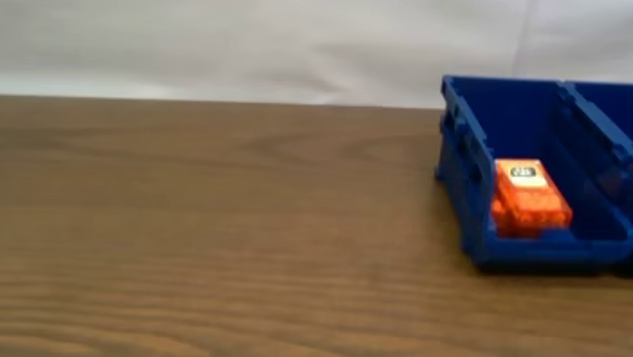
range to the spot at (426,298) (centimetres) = 35.9
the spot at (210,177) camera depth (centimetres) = 47.6
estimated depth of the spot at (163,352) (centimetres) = 31.2
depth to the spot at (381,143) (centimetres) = 54.5
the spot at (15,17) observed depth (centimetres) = 55.6
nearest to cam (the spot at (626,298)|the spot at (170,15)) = spot at (626,298)
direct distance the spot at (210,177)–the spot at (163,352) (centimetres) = 18.9
